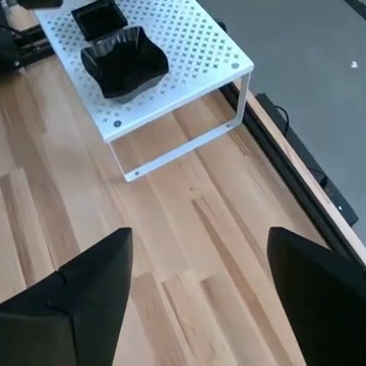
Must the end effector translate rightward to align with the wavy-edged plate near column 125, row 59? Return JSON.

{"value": false}

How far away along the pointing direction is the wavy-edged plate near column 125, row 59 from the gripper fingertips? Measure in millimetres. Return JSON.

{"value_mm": 362}

